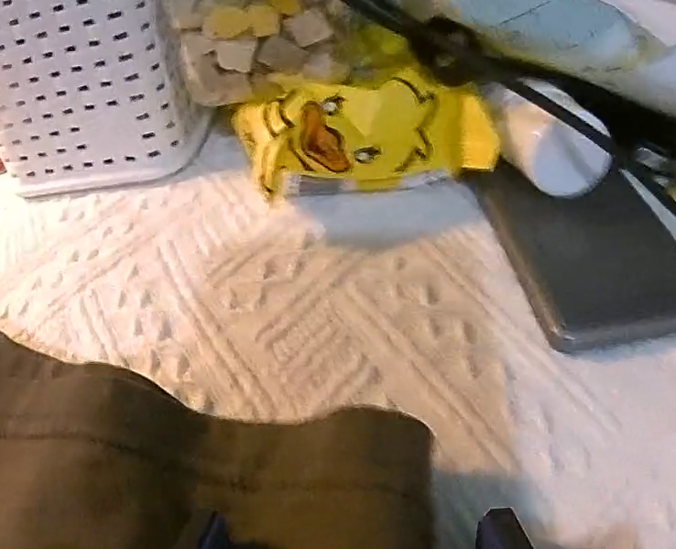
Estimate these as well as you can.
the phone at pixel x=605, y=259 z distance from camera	17 cm
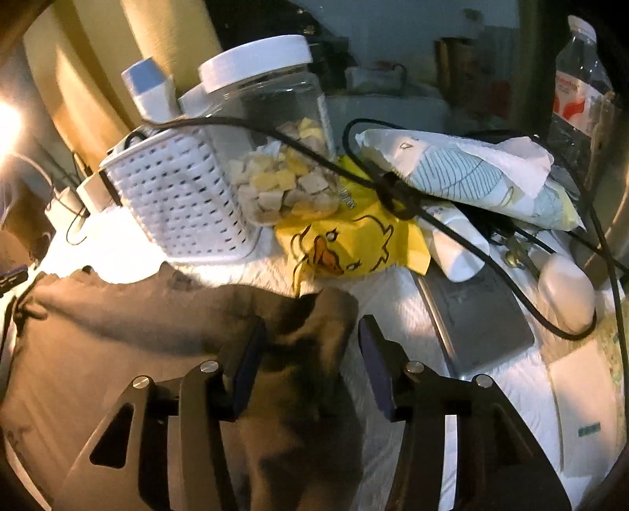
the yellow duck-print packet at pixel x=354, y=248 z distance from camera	13 cm
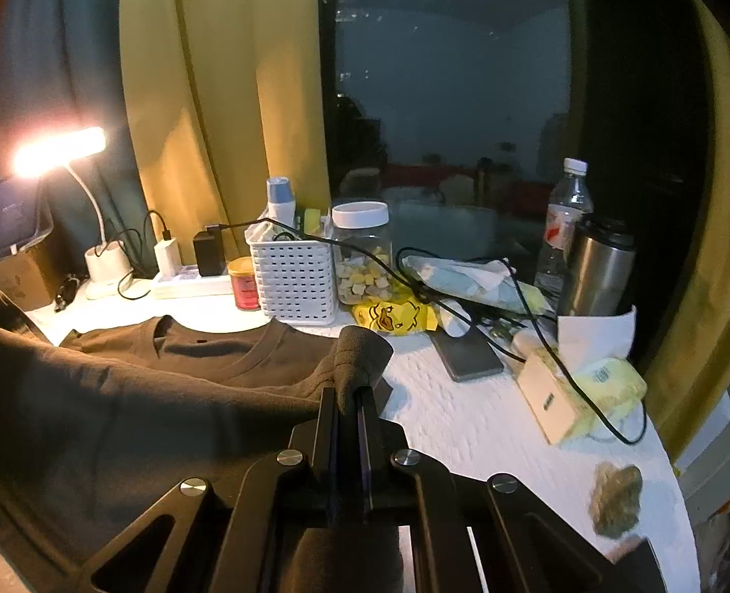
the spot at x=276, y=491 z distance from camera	6 cm
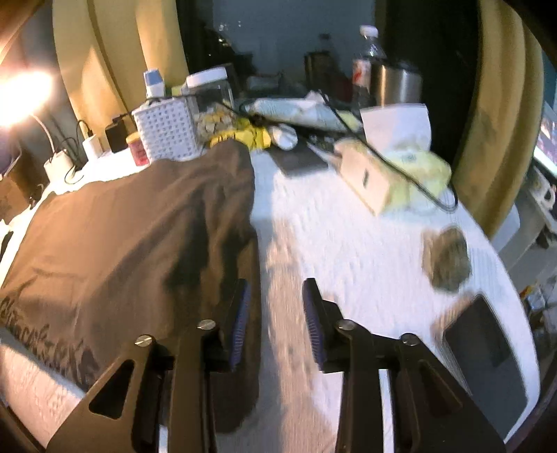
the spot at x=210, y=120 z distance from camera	30 cm
